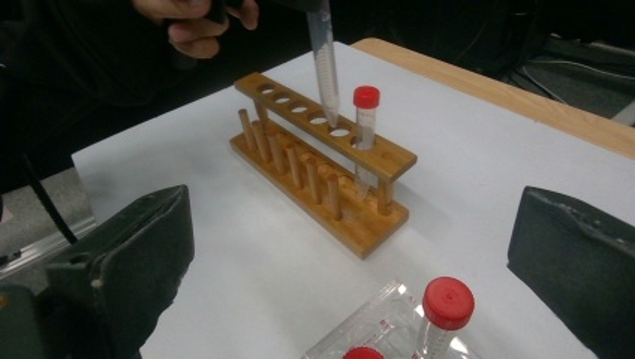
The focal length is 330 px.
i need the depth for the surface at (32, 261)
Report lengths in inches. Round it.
~45 in
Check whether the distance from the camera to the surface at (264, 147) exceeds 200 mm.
yes
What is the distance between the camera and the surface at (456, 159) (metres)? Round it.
~0.38 m
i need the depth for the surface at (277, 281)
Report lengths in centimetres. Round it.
~29 cm
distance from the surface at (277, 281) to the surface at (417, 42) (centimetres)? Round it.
~164 cm
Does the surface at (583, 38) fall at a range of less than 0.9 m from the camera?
no
